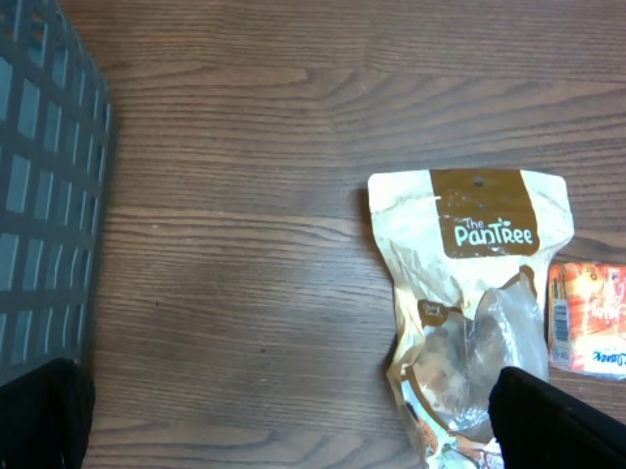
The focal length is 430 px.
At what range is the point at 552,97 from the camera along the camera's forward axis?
0.352 meters

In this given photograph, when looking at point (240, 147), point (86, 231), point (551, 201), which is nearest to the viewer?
point (86, 231)

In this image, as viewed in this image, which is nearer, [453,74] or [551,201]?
[551,201]

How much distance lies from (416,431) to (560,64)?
1.014 ft

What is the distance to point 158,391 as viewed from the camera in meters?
0.312

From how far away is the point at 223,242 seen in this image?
1.074 ft

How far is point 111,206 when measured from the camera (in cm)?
32.8

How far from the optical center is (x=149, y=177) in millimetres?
332

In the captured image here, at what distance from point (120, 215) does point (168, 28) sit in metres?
0.163

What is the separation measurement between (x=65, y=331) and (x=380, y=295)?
0.725 feet

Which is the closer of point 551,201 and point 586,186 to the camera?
point 551,201

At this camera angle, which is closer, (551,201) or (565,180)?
(551,201)

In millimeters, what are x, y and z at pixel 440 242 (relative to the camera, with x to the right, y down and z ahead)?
(84, 6, 286)

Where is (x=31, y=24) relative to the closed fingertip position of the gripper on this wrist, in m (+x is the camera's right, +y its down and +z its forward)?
(-0.126, -0.133, 0.095)

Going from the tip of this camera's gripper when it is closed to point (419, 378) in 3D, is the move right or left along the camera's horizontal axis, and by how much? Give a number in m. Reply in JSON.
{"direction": "right", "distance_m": 0.077}

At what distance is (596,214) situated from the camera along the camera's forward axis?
341 millimetres

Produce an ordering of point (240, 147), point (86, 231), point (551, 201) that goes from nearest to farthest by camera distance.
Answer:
1. point (86, 231)
2. point (551, 201)
3. point (240, 147)

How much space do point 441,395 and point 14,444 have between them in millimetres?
255

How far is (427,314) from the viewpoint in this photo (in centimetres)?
30.8

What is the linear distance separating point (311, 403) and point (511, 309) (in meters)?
0.156

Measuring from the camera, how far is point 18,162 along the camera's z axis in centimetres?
18.9

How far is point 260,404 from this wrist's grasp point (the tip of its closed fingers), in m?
0.240

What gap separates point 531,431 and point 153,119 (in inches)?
13.18

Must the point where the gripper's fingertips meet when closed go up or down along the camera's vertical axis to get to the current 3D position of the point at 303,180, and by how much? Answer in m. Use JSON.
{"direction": "up", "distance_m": 0.077}

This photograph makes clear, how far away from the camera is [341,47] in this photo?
35.1 cm

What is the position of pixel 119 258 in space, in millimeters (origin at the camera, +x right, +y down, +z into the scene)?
(-152, 19, 323)

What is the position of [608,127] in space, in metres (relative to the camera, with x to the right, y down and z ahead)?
(0.235, -0.086, 0.350)
